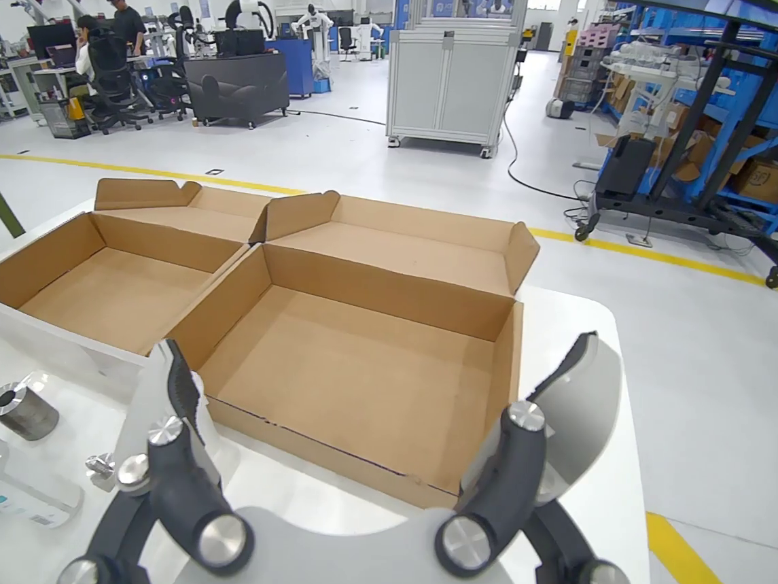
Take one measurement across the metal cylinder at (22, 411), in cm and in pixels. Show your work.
Physical size ≈ 3.9 cm
Endpoints: (7, 428), (38, 395)
Size in the image = √((38 - 7)² + (428 - 395)²) = 45 px
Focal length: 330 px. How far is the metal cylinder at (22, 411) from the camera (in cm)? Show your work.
Depth = focal length × physical size / size in the image = 330 × 3.9 / 45 = 28.6 cm
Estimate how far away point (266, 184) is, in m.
2.238
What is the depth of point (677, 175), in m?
1.878
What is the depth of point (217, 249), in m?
0.453
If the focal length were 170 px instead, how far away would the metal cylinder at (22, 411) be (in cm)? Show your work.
Depth = focal length × physical size / size in the image = 170 × 3.9 / 45 = 14.7 cm
